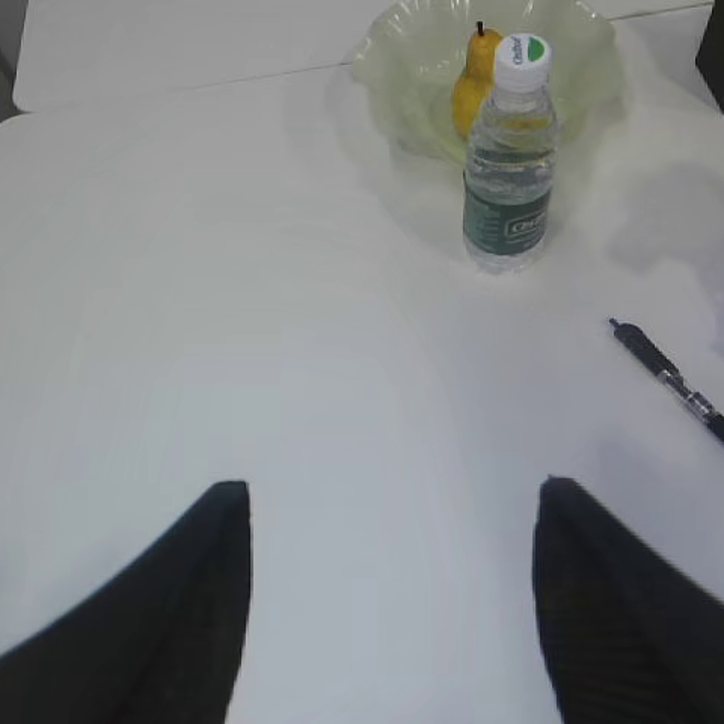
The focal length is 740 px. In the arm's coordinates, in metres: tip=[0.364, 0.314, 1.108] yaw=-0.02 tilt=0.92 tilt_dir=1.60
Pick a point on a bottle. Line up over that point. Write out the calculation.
Bottle: pixel (513, 139)
Where the gripper would land: (422, 718)
Error right in the picture: about 0.065 m
Error up in the picture: about 0.302 m
Picture right, in the arm's axes = (cos(yaw), sin(yaw)) = (cos(-0.02), sin(-0.02)) = (1.000, -0.020)
Picture up, in the arm's axes = (-sin(yaw), cos(yaw)) = (0.020, 1.000)
Move = error right * picture right + error up * picture up = 0.065 * (1.000, -0.020) + 0.302 * (0.020, 1.000) = (0.071, 0.301) m
New position = tip + move = (0.364, 0.314) + (0.071, 0.301) = (0.435, 0.615) m
Distance to move = sqrt(0.071^2 + 0.301^2) = 0.309 m
Lined up before the move (within 0.02 m)? 0.309 >= 0.02, so no
